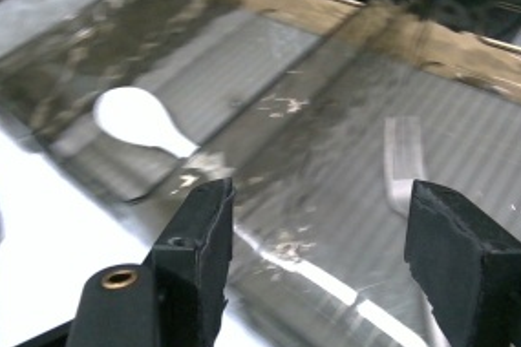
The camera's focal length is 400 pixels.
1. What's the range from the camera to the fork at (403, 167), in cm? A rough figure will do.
approximately 26 cm
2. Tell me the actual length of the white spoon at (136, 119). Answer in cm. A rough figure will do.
approximately 7 cm
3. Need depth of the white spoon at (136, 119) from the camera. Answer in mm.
approximately 301 mm
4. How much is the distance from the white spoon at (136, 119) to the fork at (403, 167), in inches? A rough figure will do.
approximately 8 in
